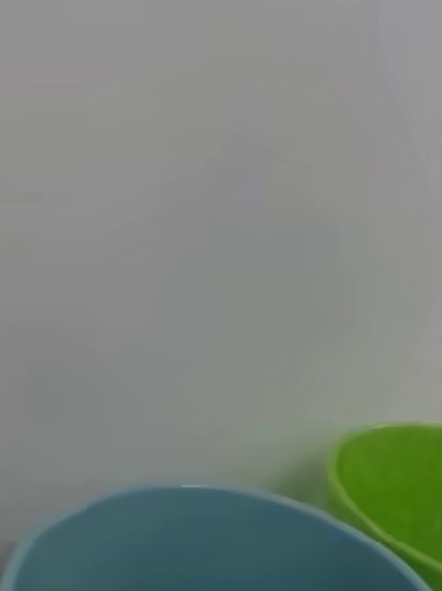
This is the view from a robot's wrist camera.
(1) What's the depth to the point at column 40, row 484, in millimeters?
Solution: 312 mm
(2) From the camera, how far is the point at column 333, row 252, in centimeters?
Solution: 38.4 cm
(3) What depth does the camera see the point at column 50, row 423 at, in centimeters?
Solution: 30.6 cm
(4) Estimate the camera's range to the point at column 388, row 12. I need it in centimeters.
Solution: 35.9 cm
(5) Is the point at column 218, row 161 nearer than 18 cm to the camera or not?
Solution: no
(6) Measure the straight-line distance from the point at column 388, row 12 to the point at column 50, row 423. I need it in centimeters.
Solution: 24.7 cm
